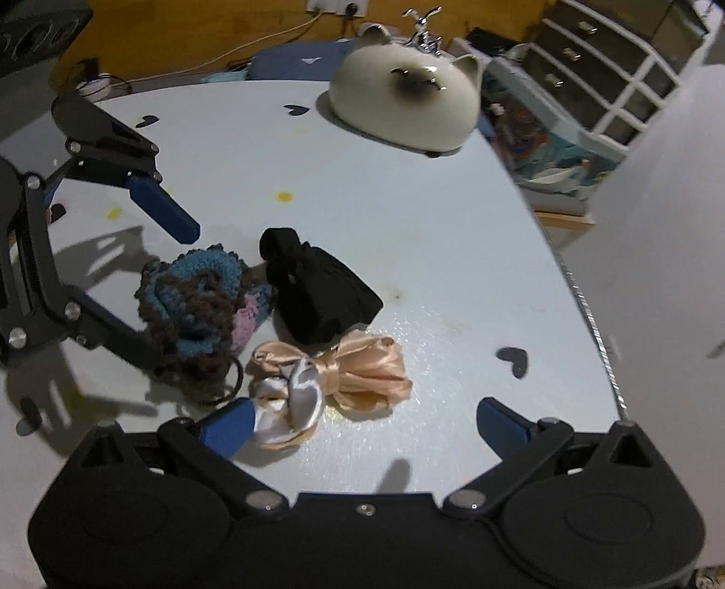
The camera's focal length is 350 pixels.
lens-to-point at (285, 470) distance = 7.1 inches
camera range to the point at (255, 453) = 7.1 inches
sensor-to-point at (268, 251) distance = 8.6 inches
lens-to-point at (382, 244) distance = 11.1 inches
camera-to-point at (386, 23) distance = 31.3 inches
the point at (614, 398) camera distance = 10.0 inches
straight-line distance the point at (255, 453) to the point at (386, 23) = 43.3 inches
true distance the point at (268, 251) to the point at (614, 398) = 12.9 inches
